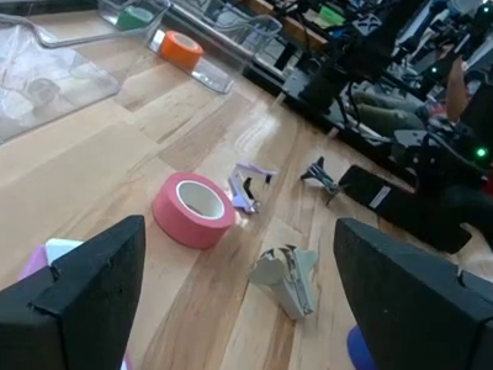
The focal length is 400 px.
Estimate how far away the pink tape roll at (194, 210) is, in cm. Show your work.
Real size ≈ 6.1 cm
Edges: (163, 185), (222, 236)
Apparent size = √((222 − 163)² + (236 − 185)²) = 78 px
Distance from the camera = focal length × real size ÷ apparent size = 400 × 6.1 ÷ 78 = 31.3 cm
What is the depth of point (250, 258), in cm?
33.4
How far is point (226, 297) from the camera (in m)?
0.29
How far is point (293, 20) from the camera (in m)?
1.84
